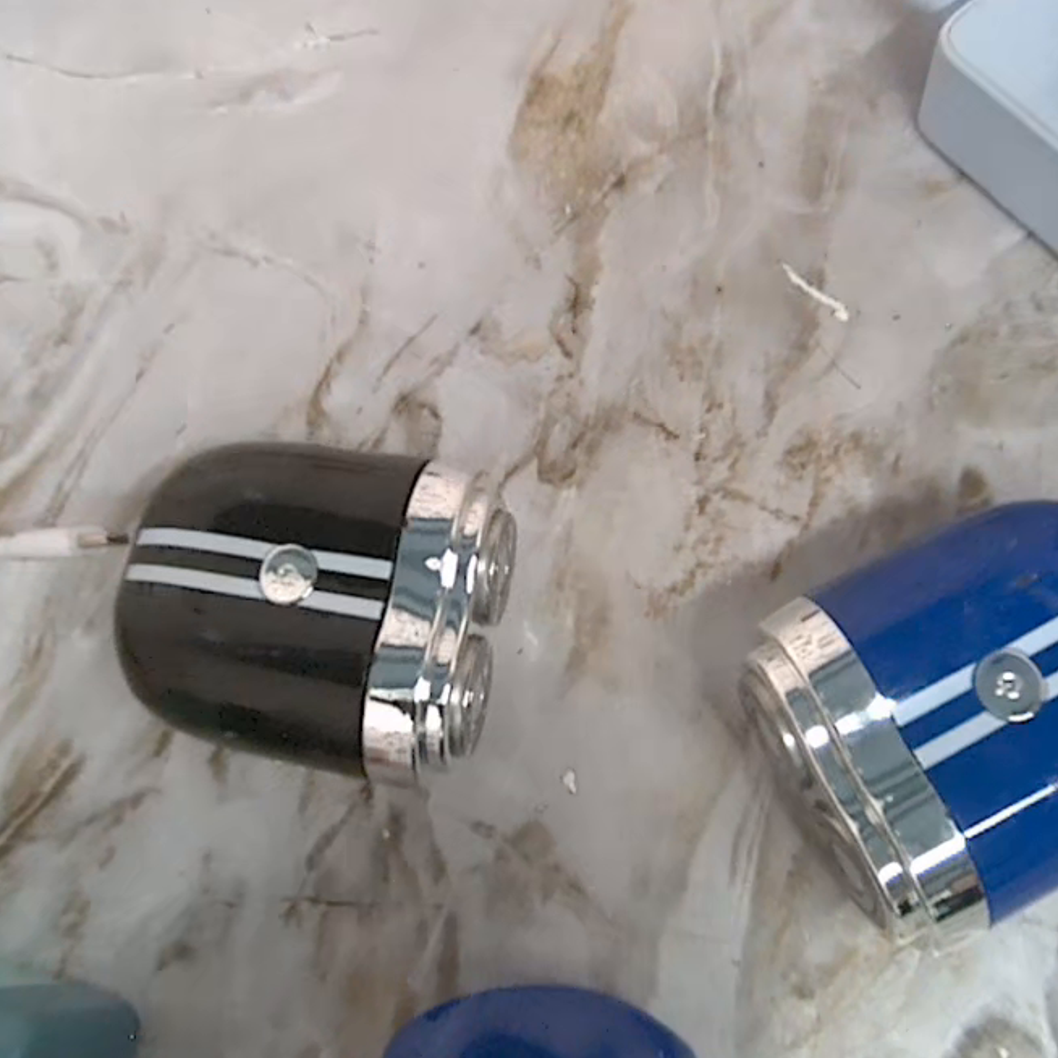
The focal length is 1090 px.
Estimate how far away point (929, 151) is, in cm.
24.3
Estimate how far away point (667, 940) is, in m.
0.19
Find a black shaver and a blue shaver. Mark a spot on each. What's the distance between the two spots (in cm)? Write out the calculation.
Black shaver: at (314, 586), depth ≈ 18.7 cm
Blue shaver: at (982, 693), depth ≈ 17.0 cm
Offset in the image plane ≈ 10.8 cm
Depth offset = 18.7 - 17.0 = 1.7 cm
Total distance = sqrt(offset in the image plane^2 + depth offset^2) = sqrt(10.8^2 + 1.7^2) = 10.9 cm
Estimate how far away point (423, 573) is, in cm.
18.7
